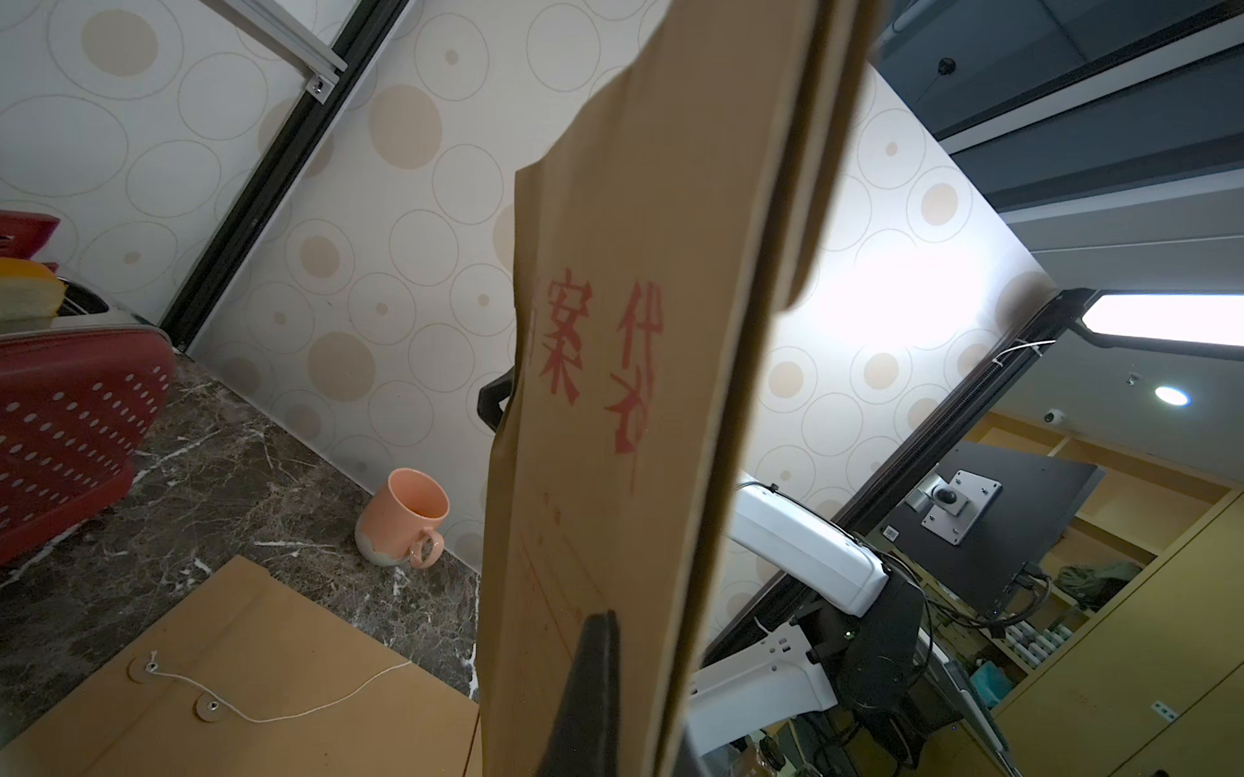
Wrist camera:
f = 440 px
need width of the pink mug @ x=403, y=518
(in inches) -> 4.2
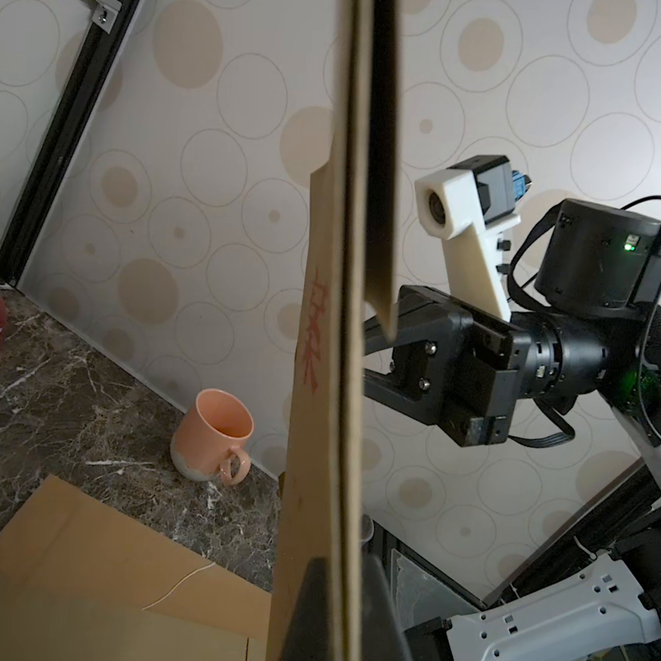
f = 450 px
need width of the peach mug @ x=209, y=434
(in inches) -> 3.9
